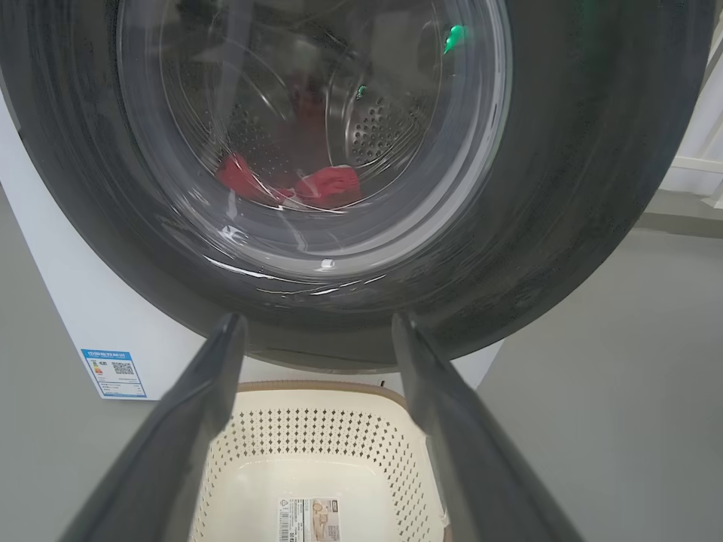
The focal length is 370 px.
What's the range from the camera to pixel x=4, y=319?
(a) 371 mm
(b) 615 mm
b
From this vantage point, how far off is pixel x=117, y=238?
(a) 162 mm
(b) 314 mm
b
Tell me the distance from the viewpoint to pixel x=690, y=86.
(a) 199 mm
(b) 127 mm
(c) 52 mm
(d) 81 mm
a
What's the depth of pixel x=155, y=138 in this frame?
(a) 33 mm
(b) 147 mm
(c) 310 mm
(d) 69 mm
c
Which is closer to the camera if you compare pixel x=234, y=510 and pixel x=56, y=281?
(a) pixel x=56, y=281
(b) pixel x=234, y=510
a
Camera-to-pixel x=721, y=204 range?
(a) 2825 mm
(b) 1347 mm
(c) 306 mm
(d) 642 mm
b
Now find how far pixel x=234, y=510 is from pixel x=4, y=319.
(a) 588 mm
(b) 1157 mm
a
